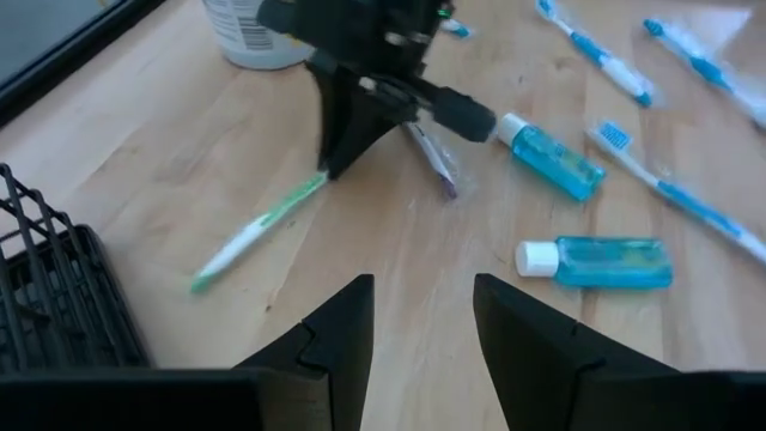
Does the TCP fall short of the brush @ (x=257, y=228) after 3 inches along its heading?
yes

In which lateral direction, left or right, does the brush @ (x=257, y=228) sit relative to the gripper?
left

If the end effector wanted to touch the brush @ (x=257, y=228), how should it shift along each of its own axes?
4.0 inches left, then 1.7 inches down, then 6.2 inches forward

